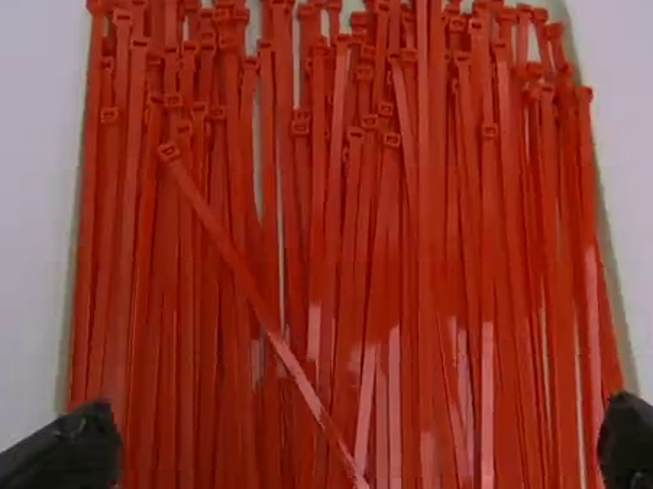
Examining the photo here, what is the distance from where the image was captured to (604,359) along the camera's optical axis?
269mm

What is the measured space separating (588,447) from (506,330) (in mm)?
66

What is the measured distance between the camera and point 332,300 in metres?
0.267

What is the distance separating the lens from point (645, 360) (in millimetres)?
276

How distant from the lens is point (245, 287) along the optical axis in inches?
10.27

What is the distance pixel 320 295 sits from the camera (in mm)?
265

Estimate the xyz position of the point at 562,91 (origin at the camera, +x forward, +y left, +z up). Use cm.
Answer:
(30.2, -13.0, 8.4)

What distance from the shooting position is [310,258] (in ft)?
0.880

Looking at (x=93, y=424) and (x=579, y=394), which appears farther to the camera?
(x=579, y=394)

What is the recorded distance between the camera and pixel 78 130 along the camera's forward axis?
281mm

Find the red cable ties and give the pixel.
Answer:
(362, 243)

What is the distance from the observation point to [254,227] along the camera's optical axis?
275 mm

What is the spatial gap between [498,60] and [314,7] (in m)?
0.105

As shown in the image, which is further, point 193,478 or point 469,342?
point 469,342

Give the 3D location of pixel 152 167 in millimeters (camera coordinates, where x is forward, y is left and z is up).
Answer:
(271, 82, 37)

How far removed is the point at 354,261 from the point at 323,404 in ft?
0.220

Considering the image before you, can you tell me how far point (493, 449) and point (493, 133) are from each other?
0.509ft
